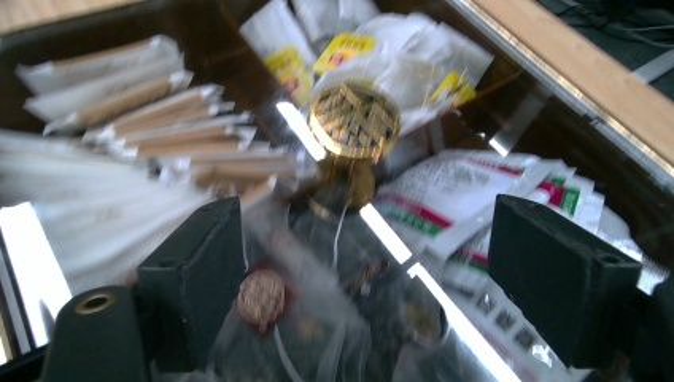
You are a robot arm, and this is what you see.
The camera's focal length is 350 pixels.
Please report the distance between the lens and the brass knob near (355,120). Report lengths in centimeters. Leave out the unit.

12.2

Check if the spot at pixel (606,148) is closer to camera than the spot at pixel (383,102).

No

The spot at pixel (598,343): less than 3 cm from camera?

No

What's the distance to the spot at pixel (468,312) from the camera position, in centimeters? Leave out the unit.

13.8

